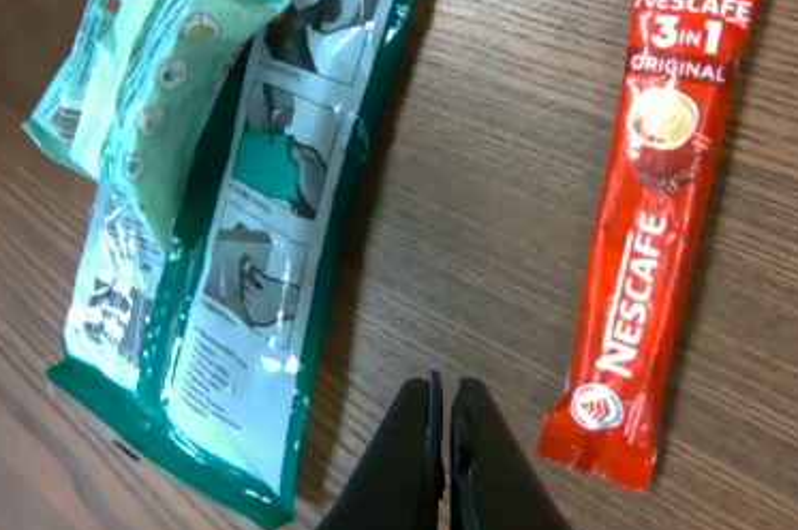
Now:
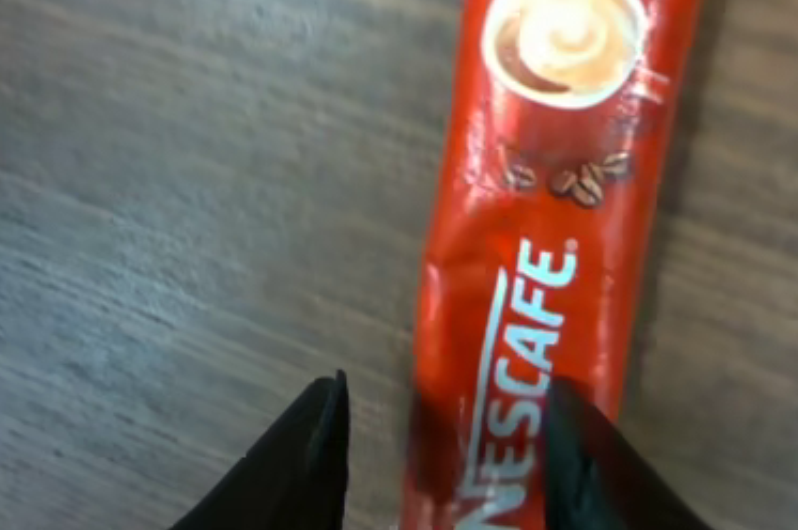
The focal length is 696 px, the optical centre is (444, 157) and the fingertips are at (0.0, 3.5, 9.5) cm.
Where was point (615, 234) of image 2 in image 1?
[684, 210]
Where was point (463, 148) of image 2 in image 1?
[616, 168]
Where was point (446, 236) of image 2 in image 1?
[605, 211]
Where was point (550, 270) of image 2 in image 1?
[654, 226]
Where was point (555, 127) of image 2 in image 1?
[657, 157]
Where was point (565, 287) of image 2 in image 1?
[661, 234]
